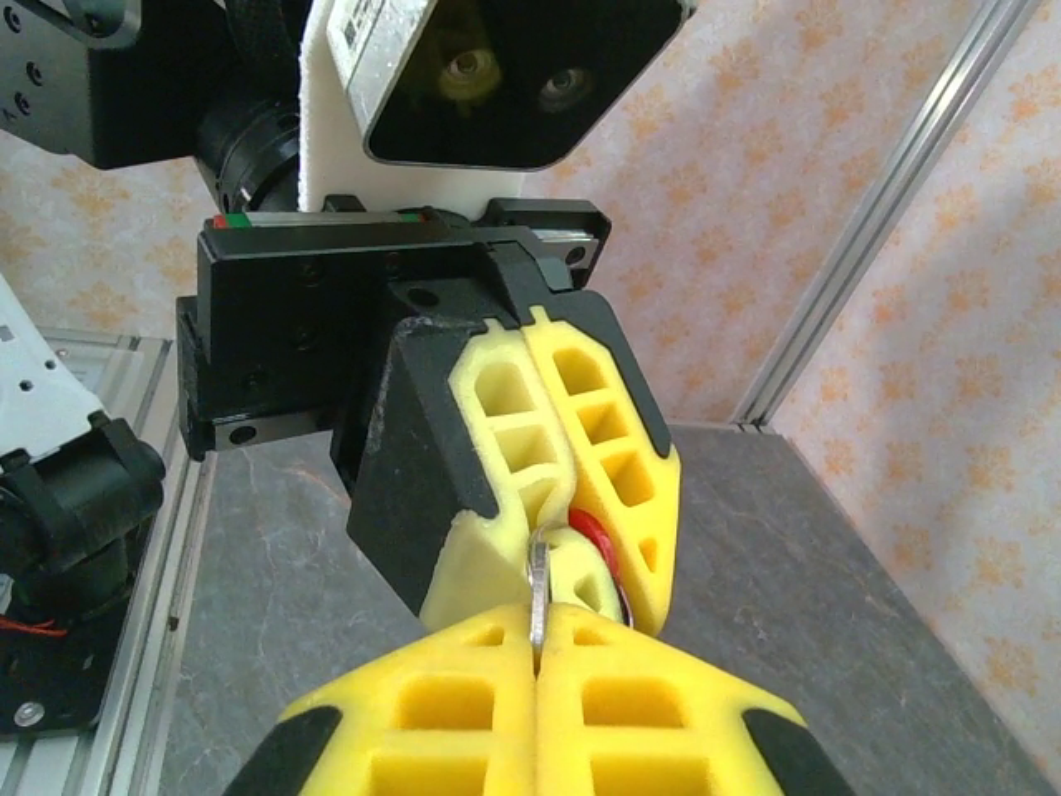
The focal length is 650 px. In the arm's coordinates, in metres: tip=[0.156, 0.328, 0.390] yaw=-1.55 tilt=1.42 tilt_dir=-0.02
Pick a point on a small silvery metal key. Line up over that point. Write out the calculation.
Small silvery metal key: at (539, 589)
Going straight down, the gripper lands: below the picture
Gap right in the picture ~ -0.003 m
Gap up in the picture ~ 0.001 m
Picture right, in the arm's axes = (cos(yaw), sin(yaw)) = (cos(-1.55), sin(-1.55)) = (0.021, -1.000)
Picture up, in the arm's axes = (-sin(yaw), cos(yaw)) = (1.000, 0.021)
Move = gap right * picture right + gap up * picture up = -0.003 * (0.021, -1.000) + 0.001 * (1.000, 0.021) = (0.001, 0.003) m
New position = tip + move = (0.156, 0.328) + (0.001, 0.003) = (0.157, 0.331) m
Length of the move = sqrt(0.001**2 + 0.003**2) = 0.003 m
Lined up to begin with (within 0.02 m)? 0.003 < 0.02, so yes
